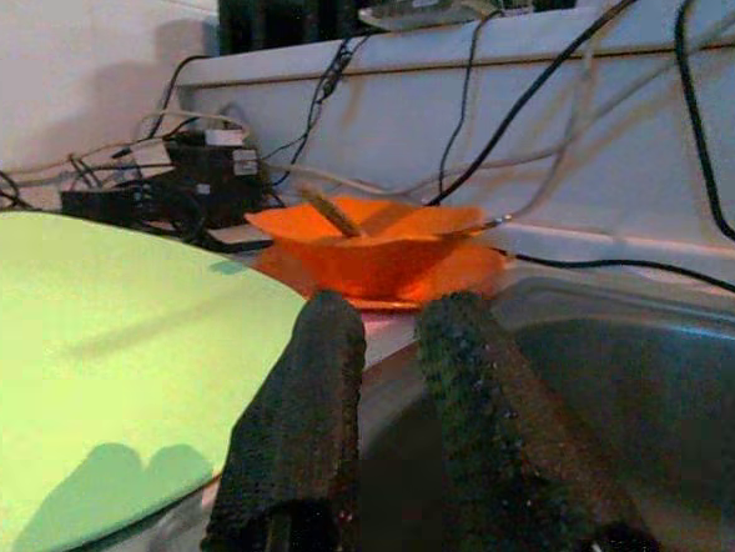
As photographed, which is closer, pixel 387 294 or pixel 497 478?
pixel 497 478

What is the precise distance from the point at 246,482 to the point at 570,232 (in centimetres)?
46.7

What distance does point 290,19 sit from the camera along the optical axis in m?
0.720

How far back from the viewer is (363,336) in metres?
0.088

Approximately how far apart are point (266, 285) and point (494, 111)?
0.989 ft

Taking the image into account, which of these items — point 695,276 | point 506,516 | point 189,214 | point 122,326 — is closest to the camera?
point 506,516

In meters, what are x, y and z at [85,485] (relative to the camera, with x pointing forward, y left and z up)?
(0.171, 0.098, -0.072)

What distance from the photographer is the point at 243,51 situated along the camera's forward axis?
2.463 feet

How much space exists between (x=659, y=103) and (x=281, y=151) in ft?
1.489

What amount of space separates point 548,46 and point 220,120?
0.491 metres

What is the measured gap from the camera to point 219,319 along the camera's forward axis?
0.270 m

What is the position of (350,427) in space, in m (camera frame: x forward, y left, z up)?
(0.065, 0.002, -0.020)

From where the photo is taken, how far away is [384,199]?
577mm

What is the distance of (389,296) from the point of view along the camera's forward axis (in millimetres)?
385

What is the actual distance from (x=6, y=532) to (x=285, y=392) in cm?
14.6

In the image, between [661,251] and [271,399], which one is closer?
[271,399]

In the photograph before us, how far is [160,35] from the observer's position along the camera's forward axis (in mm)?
754

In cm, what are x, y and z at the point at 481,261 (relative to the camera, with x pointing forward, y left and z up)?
(41.9, -9.4, 1.2)

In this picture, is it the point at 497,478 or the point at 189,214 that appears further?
the point at 189,214

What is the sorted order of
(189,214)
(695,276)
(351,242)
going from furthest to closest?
(189,214)
(695,276)
(351,242)

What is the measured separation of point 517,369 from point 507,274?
0.389 meters

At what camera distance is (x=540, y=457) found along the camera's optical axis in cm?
6.1

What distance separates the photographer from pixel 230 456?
0.066 meters
